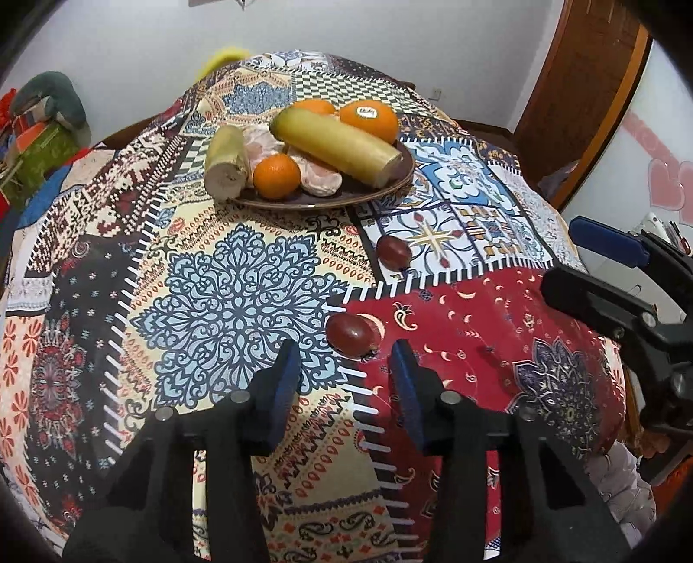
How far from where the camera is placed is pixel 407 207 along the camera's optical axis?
213 mm

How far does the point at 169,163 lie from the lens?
0.742 ft

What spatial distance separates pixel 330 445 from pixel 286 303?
8.4cm

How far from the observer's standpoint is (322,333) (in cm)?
14.5

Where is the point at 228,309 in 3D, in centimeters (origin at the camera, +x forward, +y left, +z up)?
(14.6, 7.0, -1.7)

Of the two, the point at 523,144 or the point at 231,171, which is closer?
the point at 231,171

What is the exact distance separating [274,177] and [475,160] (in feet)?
0.894

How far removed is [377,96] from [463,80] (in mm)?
1492

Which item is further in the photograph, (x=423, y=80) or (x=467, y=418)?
(x=423, y=80)

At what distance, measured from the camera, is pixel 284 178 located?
17.9cm

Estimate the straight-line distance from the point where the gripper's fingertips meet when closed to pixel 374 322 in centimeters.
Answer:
2.6

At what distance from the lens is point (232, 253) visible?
16.7 cm

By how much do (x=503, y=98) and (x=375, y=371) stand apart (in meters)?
2.280

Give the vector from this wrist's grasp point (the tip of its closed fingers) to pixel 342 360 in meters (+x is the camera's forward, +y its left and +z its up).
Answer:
(0.004, 0.002, -0.007)

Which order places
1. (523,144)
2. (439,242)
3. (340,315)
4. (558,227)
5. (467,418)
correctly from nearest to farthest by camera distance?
(467,418), (340,315), (439,242), (558,227), (523,144)

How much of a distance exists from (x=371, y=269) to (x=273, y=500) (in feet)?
0.476

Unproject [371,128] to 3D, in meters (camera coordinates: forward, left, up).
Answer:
(0.216, -0.022, 0.138)

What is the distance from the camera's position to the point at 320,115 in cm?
18.8

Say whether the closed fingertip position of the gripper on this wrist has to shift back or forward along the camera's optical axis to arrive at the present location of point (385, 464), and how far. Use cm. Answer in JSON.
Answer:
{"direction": "back", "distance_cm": 3.1}

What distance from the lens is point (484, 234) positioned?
0.199 metres

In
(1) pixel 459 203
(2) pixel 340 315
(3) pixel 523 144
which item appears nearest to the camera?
(2) pixel 340 315

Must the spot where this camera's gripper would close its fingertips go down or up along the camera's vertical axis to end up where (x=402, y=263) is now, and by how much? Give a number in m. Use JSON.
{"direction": "up", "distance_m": 0.045}

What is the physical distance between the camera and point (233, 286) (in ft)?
0.505

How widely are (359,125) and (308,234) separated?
120mm

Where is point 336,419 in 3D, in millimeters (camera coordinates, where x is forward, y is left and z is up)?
(113, 5, -66)

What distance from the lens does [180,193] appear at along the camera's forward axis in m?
0.194

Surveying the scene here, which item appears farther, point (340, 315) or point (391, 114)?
point (391, 114)
